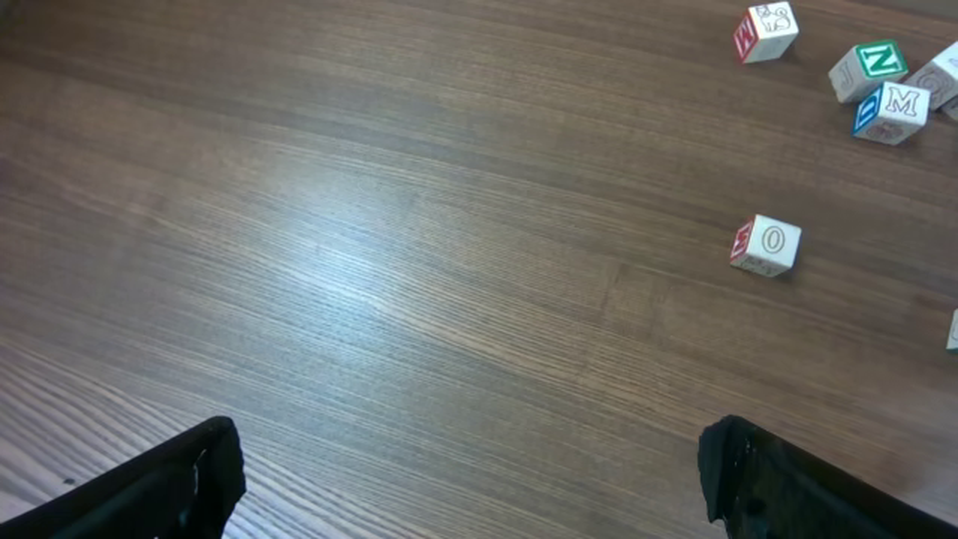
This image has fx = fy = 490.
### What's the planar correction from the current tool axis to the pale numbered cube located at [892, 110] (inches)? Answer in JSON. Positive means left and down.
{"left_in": -12, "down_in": -1}

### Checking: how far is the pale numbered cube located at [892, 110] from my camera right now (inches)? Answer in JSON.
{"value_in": 14}

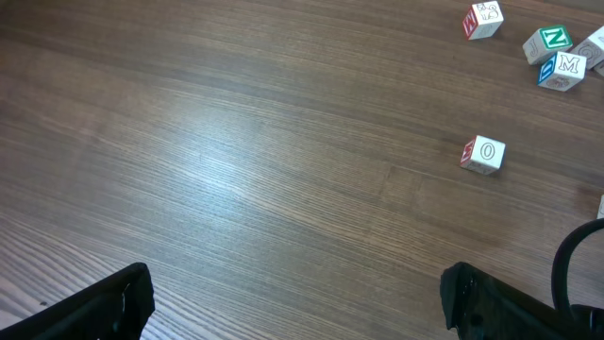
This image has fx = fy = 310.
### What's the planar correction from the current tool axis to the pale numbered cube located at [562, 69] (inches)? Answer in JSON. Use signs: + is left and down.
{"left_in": -12, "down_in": -1}

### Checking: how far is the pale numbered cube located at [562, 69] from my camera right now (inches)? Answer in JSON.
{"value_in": 13}

